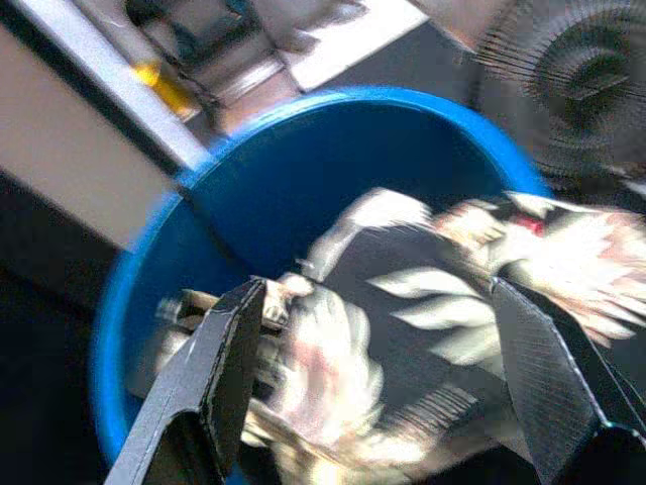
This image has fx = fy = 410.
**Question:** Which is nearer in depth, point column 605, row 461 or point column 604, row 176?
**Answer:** point column 605, row 461

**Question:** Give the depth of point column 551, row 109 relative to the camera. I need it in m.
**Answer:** 0.539 metres

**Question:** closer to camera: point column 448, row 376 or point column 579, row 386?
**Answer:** point column 579, row 386

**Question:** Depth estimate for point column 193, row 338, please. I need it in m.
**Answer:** 0.084 metres

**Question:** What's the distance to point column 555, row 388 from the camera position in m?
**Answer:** 0.077 metres

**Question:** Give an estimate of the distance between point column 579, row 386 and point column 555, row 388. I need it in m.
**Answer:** 0.007 metres

